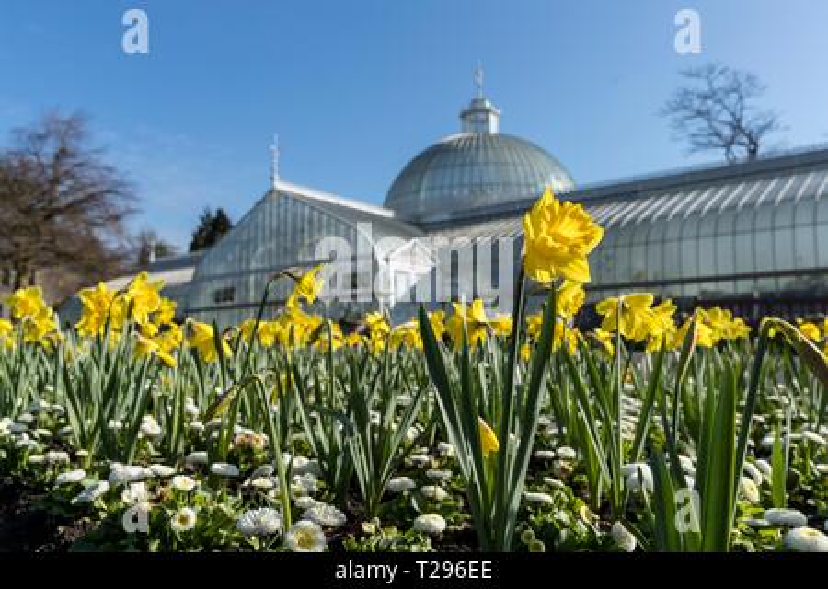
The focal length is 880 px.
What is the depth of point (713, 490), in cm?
80.4
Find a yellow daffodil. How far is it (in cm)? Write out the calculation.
Pixel: (558, 240)
Opposite edges: (551, 190), (562, 277)
Size in the image = √((562 − 551)² + (277 − 190)²) = 88 px
Actual size ≈ 8.0 cm
Depth = focal length × actual size / size in the image = 880 × 8.0 / 88 = 80.0 cm
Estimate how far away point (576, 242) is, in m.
0.808
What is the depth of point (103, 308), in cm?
96.5
